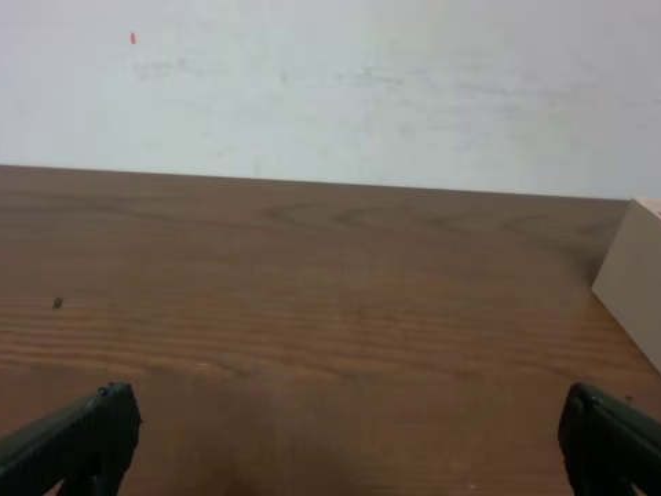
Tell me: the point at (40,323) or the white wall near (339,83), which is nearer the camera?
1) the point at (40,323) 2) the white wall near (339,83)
1
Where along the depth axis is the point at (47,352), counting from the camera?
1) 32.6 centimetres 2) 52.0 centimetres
1
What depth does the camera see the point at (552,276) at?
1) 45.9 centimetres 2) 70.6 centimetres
1
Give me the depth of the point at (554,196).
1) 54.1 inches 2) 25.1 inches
2
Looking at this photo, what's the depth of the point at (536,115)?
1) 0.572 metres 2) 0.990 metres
1
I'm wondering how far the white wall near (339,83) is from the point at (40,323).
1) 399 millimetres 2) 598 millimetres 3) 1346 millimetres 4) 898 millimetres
1
